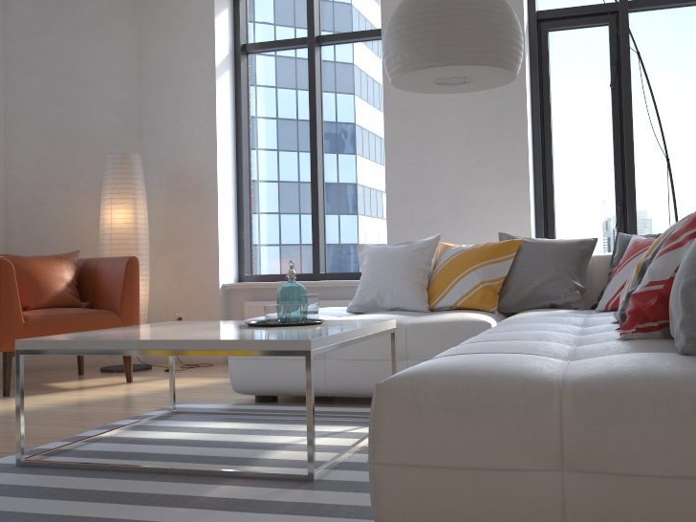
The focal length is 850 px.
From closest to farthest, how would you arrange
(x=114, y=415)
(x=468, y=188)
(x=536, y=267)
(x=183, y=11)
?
1. (x=114, y=415)
2. (x=536, y=267)
3. (x=468, y=188)
4. (x=183, y=11)

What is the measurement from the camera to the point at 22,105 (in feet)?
20.2

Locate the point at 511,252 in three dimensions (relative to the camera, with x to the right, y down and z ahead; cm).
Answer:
(89, -4, 463)

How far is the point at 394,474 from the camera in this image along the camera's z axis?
1834mm

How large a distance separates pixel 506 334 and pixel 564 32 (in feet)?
12.8

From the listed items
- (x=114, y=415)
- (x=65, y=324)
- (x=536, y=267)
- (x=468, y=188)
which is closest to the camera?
(x=114, y=415)

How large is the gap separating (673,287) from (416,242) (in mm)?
2733

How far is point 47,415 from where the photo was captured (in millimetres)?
4114

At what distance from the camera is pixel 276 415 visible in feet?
12.5

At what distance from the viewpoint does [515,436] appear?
176cm

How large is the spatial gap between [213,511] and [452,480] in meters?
0.81

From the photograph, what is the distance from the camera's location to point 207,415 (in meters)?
3.91

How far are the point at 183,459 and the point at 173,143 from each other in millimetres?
3913

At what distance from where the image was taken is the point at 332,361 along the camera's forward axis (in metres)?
4.15

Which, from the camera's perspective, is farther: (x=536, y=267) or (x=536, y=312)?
(x=536, y=267)

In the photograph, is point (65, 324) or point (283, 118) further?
point (283, 118)

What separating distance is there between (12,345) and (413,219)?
2.71 metres

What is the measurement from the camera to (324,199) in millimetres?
6601

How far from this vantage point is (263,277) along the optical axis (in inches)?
260

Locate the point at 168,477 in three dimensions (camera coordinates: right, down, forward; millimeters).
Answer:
(-570, 688, 2718)

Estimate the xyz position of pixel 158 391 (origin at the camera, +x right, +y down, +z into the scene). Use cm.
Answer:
(-109, 75, 489)

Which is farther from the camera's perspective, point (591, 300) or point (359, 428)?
point (591, 300)

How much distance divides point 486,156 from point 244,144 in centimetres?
201
